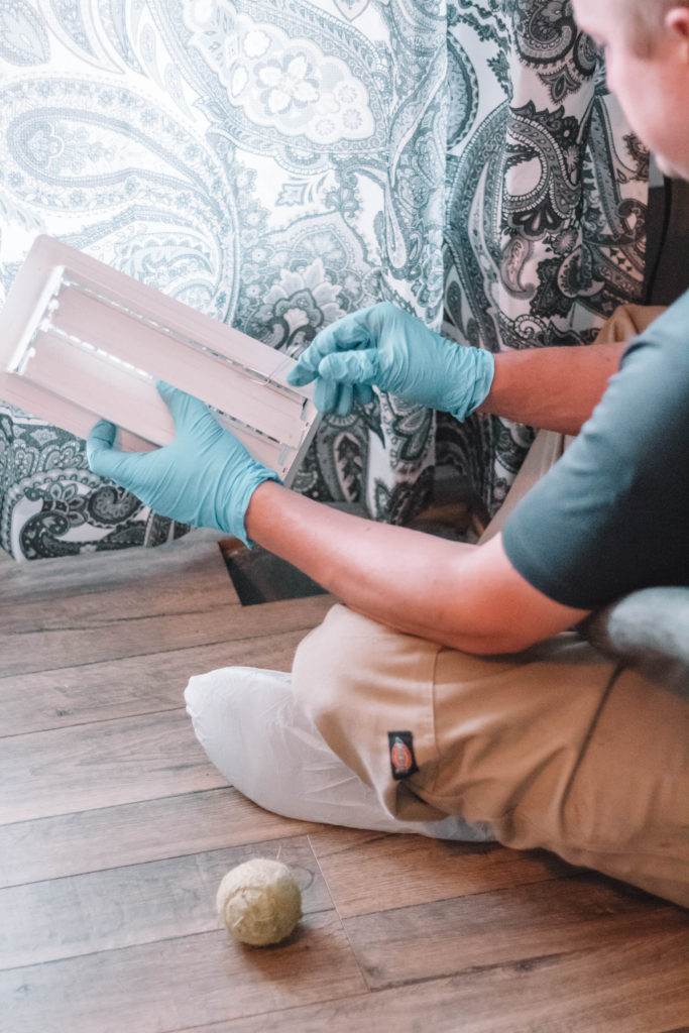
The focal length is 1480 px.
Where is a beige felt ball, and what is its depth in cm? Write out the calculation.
Location: (259, 902)
Opposite edges: (259, 857), (259, 946)
Apparent size = 946 - 857 = 89 px
Physical size: about 6.6 cm
Depth = focal length * physical size / apparent size = 1480 * 6.6 / 89 = 109.8 cm
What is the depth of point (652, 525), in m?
0.969
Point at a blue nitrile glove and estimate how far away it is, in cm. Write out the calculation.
Location: (392, 363)
Opposite edges: (302, 355), (493, 372)
Apparent size = sqrt((493 - 302)^2 + (372 - 355)^2) = 192 px
Physical size: about 16.9 cm
Depth = focal length * physical size / apparent size = 1480 * 16.9 / 192 = 130.3 cm
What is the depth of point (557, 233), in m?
1.395
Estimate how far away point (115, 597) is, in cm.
152.7
